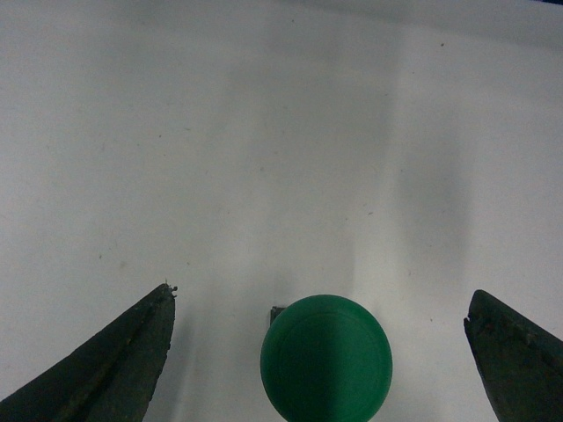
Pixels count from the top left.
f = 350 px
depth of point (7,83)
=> 20.4 cm
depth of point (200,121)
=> 20.1 cm
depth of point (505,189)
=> 20.0 cm
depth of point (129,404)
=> 7.8 cm
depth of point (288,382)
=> 9.6 cm
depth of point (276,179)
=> 19.4 cm
